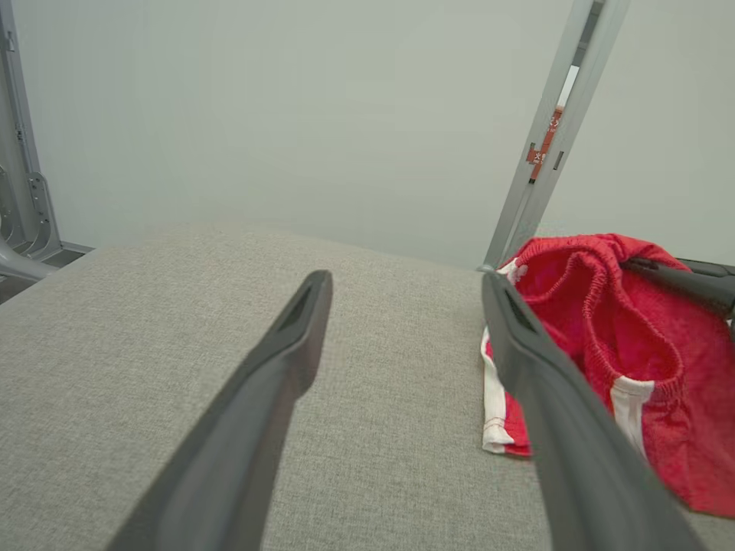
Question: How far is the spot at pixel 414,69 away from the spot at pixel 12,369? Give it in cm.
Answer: 65.0

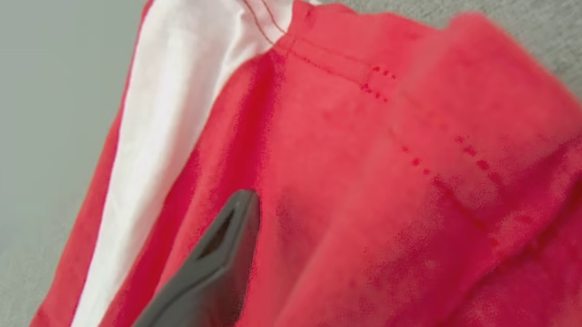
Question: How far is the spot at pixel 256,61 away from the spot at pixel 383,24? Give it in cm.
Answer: 4.2

